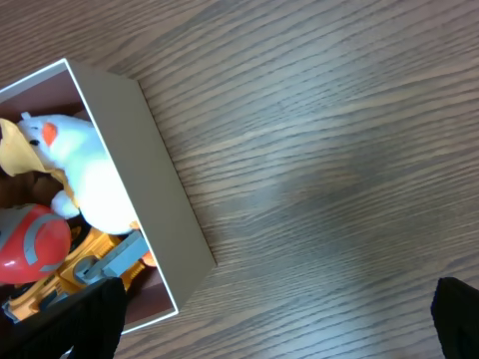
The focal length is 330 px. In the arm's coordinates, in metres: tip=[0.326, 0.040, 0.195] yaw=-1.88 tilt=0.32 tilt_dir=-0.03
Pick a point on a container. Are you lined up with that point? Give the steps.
Container: pixel (159, 179)
Spot straight below the gripper: (296, 190)
Gap right in the image ≈ -0.113 m
Gap up in the image ≈ 0.012 m
Image right, in the arm's axes = (cos(yaw), sin(yaw)) = (cos(-1.88), sin(-1.88)) = (-0.304, -0.953)
Image up, in the arm's axes = (-sin(yaw), cos(yaw)) = (0.953, -0.304)
Move = gap right · image right + gap up · image up = -0.113 · (-0.304, -0.953) + 0.012 · (0.953, -0.304) = (0.046, 0.104) m
Target = tip + move = (0.326, 0.040) + (0.046, 0.104) = (0.372, 0.144) m
Distance to move = √(0.046² + 0.104²) = 0.114 m
Lined up (within 0.02 m)? 0.114 ≥ 0.02, so no
